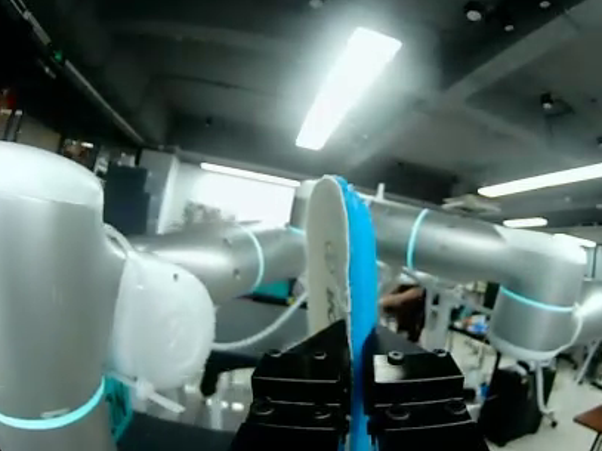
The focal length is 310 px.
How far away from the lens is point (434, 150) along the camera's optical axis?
382.2cm

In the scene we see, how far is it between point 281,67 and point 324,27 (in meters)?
0.75

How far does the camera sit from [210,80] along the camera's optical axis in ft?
11.40

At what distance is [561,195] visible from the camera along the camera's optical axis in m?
3.94

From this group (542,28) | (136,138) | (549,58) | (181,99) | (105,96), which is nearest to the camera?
(542,28)

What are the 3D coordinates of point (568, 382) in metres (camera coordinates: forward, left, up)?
(2.110, -2.758, -1.784)

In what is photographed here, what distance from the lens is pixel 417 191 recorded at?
483.8 centimetres

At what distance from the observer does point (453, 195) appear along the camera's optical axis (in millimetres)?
4781

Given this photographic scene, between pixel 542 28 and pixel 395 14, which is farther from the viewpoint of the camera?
pixel 395 14

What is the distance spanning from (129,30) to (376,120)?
316.6cm

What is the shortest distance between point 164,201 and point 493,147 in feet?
16.57

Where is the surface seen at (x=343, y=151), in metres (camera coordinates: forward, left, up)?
(4.634, -0.638, 1.125)

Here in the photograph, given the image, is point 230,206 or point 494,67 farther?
point 230,206

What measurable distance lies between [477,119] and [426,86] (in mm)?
648

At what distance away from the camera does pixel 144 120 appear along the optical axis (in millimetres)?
4330

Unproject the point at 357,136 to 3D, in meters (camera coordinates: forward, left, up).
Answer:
(4.097, -0.747, 1.212)

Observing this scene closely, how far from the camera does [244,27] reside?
2.49m

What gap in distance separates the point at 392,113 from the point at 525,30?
1.95m

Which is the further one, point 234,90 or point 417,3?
point 234,90

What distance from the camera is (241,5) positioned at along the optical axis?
220.7cm

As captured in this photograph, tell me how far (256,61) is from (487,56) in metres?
2.24

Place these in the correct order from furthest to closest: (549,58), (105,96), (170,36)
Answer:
(105,96) > (170,36) > (549,58)

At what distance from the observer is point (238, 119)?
4429mm
